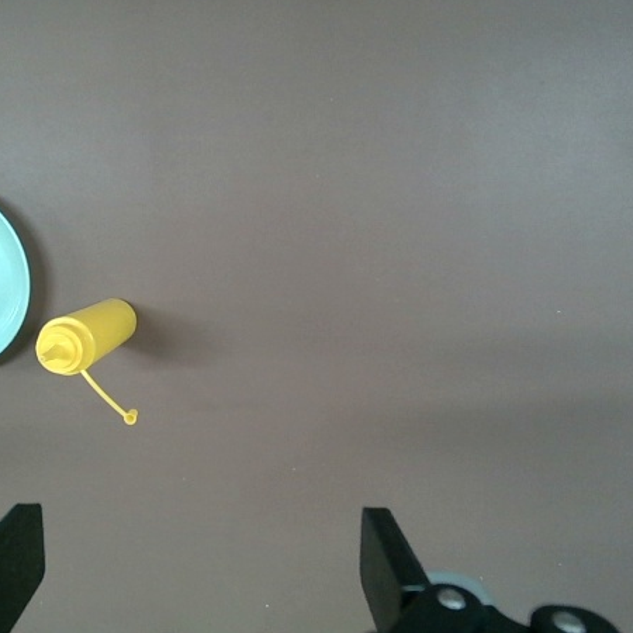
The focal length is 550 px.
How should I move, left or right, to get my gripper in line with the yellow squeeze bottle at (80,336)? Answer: Left
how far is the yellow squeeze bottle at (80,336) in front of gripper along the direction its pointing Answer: 27.0 centimeters
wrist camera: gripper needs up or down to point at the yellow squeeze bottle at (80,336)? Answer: Up
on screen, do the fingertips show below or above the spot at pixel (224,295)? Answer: Below
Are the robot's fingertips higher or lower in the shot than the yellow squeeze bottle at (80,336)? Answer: Lower
